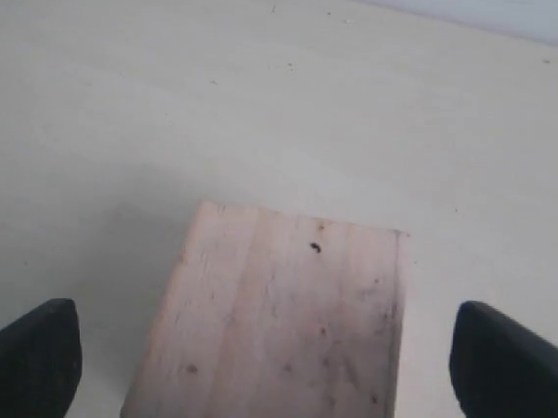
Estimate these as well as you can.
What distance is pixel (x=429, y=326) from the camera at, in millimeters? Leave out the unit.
114
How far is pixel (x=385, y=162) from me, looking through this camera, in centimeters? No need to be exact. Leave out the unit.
22
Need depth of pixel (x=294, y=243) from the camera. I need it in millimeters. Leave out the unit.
132
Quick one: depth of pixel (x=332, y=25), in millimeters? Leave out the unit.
275
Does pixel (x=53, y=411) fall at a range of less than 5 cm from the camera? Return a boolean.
False
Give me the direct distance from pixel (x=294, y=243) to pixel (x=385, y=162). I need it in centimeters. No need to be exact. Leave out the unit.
10
